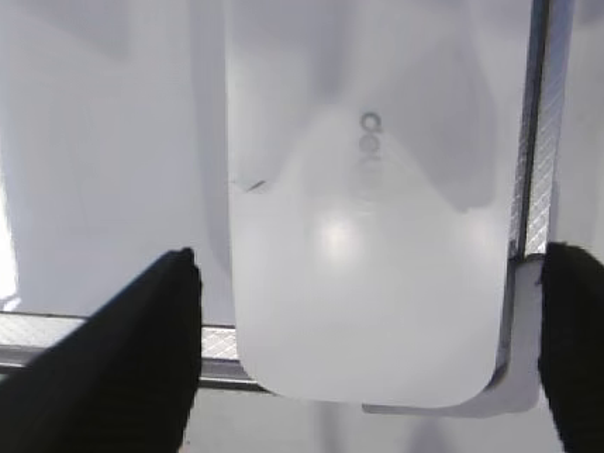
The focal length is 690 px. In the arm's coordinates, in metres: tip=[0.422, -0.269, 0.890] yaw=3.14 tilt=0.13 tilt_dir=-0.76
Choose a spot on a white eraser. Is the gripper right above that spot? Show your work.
White eraser: at (373, 109)
Spot straight below the gripper: (376, 219)
Gap right in the image ≈ -0.001 m
Gap up in the image ≈ 0.025 m
Image right, in the arm's axes = (cos(yaw), sin(yaw)) = (cos(3.14), sin(3.14)) = (-1.000, 0.002)
Image up, in the arm's axes = (-sin(yaw), cos(yaw)) = (-0.002, -1.000)
Move = gap right * image right + gap up * image up = -0.001 * (-1.000, 0.002) + 0.025 * (-0.002, -1.000) = (0.001, -0.025) m
New position = tip + move = (0.422, -0.269) + (0.001, -0.025) = (0.423, -0.294) m
Length of the move = sqrt(0.001^2 + (-0.025)^2) = 0.025 m
Lined up (within 0.02 m)? 0.025 >= 0.02, so no
